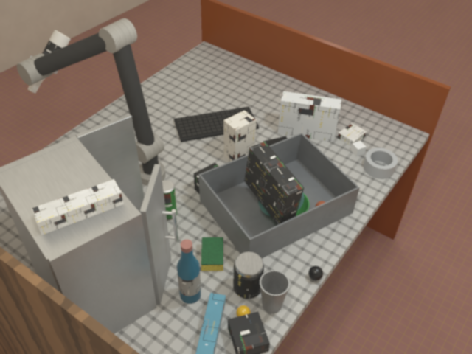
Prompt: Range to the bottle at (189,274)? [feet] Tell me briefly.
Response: The depth of the bottle at (189,274) is 4.5 feet.

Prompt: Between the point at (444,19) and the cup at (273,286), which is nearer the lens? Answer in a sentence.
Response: Of the cup at (273,286) and the point at (444,19), the shallower in depth is the cup at (273,286).

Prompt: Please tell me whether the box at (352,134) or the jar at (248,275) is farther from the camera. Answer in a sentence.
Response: Comparing how far the box at (352,134) and the jar at (248,275) are from the camera, the farther is the box.

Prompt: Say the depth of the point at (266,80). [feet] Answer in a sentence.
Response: The point at (266,80) lies at roughly 7.3 feet from the camera.

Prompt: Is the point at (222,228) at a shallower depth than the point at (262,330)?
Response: no

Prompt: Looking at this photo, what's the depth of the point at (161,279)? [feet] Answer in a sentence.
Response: Seen from the camera, the point at (161,279) lies at a depth of 4.7 feet.

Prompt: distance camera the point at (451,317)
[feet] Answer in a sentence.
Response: In camera coordinates, the point at (451,317) has a depth of 7.1 feet.

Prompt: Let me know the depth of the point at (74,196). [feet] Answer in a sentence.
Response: Seen from the camera, the point at (74,196) lies at a depth of 3.8 feet.

